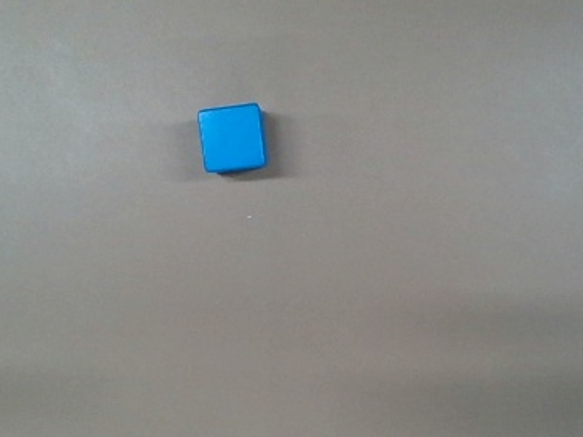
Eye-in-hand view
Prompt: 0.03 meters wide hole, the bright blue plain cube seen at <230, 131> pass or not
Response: no

